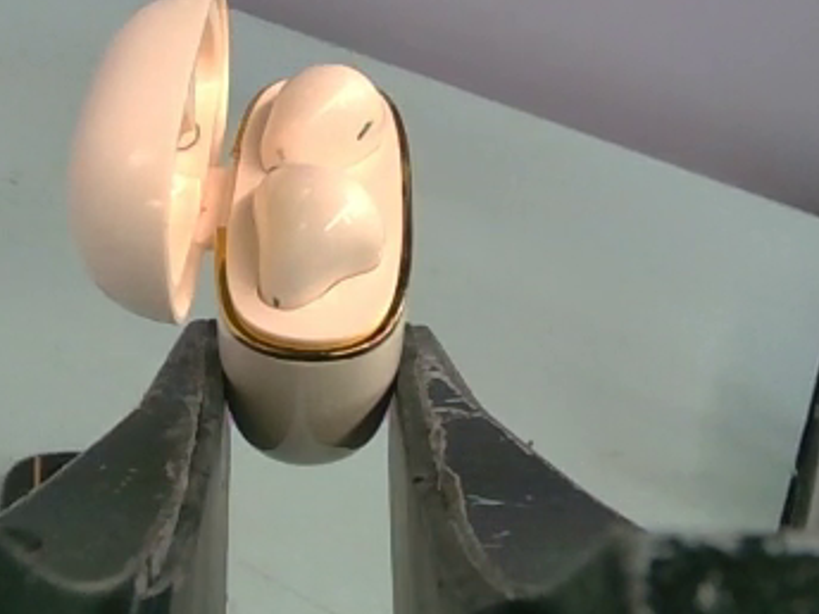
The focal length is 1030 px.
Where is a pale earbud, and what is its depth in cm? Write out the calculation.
Position in the image: (315, 208)
Endpoints: (257, 239), (385, 230)
Span in the image = √((385 − 257)² + (239 − 230)²) = 128 px
Real span ≈ 1.4 cm
Depth = focal length × real span / span in the image = 1030 × 1.4 / 128 = 11.3 cm
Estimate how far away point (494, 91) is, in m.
0.800
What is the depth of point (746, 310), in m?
0.583
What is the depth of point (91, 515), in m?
0.080
